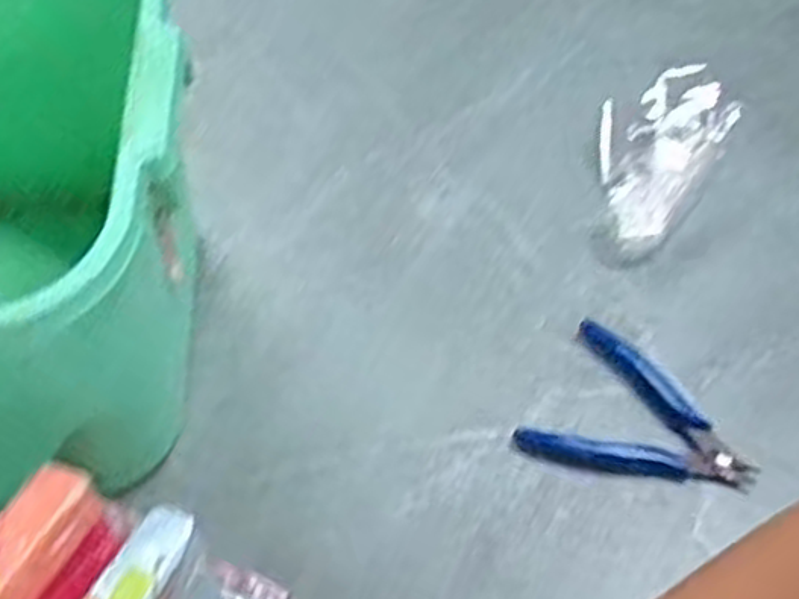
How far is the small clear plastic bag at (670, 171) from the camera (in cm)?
65.4
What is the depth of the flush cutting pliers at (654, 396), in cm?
56.6
